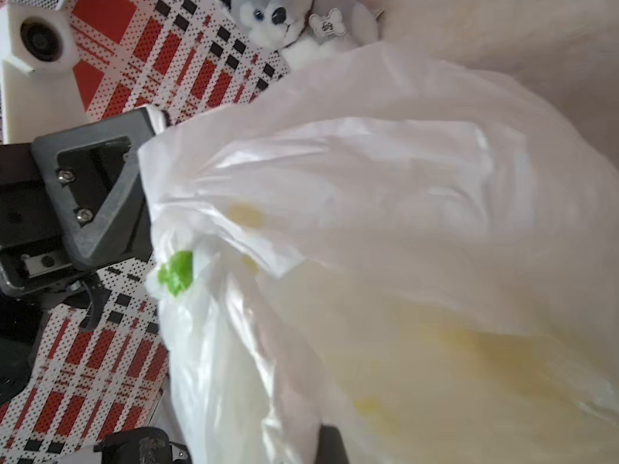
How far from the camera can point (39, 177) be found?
0.210 meters

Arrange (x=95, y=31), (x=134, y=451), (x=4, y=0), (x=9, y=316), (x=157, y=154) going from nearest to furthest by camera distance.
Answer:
(x=157, y=154)
(x=9, y=316)
(x=134, y=451)
(x=4, y=0)
(x=95, y=31)

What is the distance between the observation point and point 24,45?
21.8 centimetres

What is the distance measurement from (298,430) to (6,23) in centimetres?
25.2

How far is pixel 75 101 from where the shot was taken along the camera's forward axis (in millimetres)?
247

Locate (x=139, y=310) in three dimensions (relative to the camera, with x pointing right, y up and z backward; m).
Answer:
(-0.309, -0.134, -0.713)

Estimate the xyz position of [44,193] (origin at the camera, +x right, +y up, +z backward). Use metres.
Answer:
(-0.143, 0.019, -0.213)

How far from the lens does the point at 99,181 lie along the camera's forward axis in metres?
0.214

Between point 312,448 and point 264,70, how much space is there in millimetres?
781

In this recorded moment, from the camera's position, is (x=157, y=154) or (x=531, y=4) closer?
(x=157, y=154)

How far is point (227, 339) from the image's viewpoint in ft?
0.334

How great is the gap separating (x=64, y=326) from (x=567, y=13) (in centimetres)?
78.5

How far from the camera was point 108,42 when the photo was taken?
0.634 meters

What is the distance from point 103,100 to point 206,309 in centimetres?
65.5

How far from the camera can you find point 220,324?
10.3cm

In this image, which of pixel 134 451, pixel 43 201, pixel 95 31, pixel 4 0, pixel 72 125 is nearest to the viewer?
pixel 43 201

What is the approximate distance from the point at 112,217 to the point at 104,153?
3.7cm

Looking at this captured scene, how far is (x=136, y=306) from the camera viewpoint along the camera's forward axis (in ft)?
2.332

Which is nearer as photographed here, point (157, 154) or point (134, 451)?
point (157, 154)

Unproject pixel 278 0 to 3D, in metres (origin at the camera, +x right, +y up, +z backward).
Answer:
(-0.040, 0.285, -0.525)

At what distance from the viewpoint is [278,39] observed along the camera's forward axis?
1.795ft

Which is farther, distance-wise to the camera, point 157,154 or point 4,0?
point 4,0

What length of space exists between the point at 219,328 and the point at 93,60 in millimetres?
672
